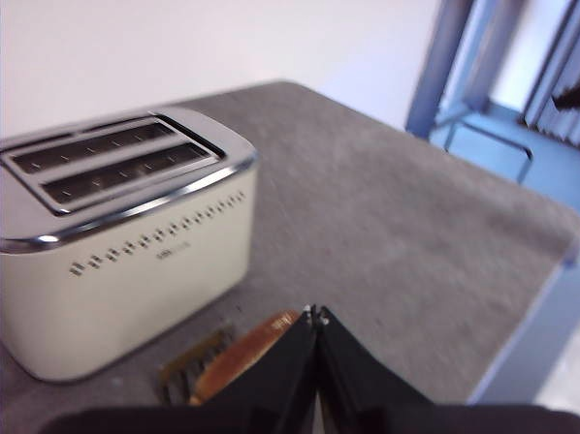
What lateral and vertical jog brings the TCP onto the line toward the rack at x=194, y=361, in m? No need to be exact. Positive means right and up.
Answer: -0.12, -0.20
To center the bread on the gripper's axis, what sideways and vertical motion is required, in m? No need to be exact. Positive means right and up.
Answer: -0.05, -0.10
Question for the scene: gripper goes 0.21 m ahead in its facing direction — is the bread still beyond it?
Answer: no
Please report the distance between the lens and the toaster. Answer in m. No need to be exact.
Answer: 0.34
